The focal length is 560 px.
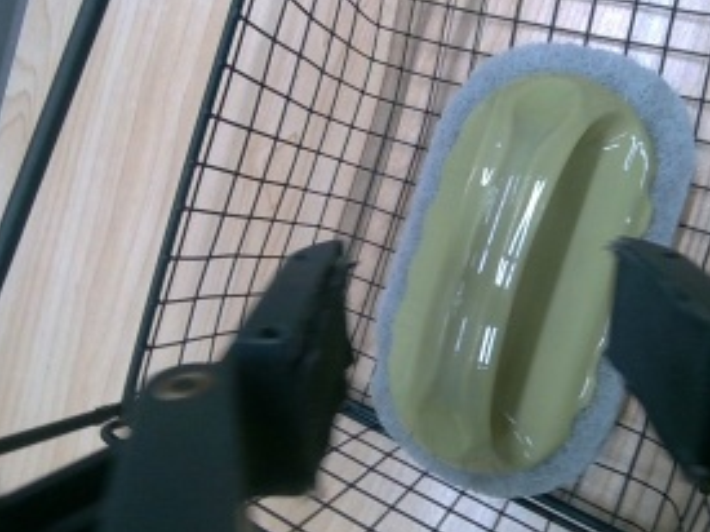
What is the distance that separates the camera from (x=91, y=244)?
0.29m

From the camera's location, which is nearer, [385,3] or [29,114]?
[385,3]

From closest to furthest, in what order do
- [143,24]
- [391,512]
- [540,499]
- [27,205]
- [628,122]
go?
[27,205] → [628,122] → [540,499] → [391,512] → [143,24]

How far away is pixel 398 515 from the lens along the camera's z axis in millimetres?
206

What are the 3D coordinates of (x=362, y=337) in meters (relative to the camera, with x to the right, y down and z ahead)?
(0.004, 0.027, 0.215)

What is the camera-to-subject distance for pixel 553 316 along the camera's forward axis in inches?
5.75

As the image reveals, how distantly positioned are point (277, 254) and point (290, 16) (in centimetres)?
9.7

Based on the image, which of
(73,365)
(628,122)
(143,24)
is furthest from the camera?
(73,365)

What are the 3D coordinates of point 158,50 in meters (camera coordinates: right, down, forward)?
(-0.089, -0.099, 0.267)

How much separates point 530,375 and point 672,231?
0.187 ft

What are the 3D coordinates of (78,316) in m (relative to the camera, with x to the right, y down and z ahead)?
(-0.136, 0.025, 0.297)

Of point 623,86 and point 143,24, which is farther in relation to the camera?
point 143,24

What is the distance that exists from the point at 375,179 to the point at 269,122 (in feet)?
0.18

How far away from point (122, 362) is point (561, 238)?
0.732 feet

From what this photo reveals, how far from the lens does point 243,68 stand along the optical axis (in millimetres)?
242

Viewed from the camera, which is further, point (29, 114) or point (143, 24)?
point (29, 114)

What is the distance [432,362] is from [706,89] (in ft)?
0.39

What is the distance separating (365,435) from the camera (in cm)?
21.4

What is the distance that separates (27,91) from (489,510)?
305 millimetres

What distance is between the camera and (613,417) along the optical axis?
5.88 inches

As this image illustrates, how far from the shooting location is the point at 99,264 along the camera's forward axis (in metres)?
0.29

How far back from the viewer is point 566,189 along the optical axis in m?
0.14

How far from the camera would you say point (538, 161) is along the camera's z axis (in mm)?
141
